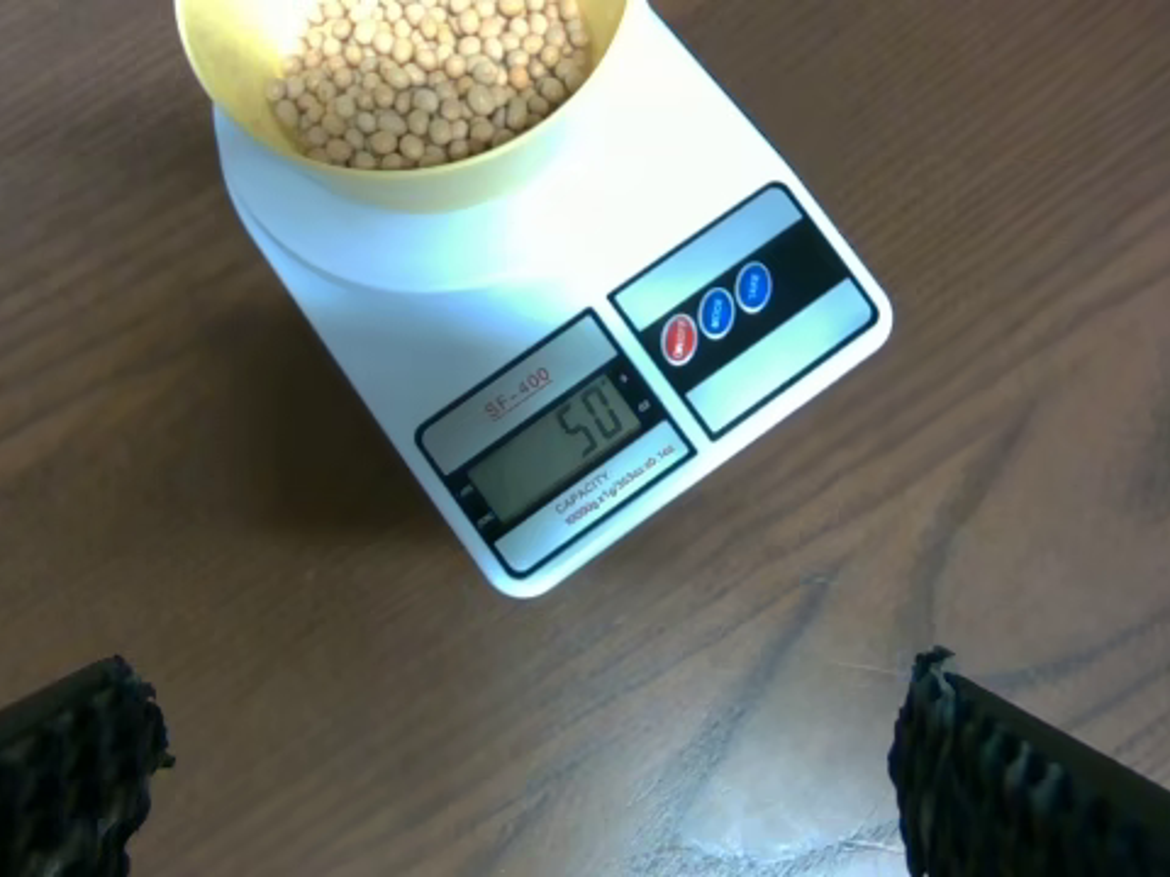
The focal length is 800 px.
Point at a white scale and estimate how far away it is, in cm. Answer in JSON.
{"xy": [578, 330], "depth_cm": 24.2}
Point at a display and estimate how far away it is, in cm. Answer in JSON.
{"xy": [583, 427], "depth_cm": 24.1}
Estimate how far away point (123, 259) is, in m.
0.279
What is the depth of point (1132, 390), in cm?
25.2
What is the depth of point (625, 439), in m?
0.241
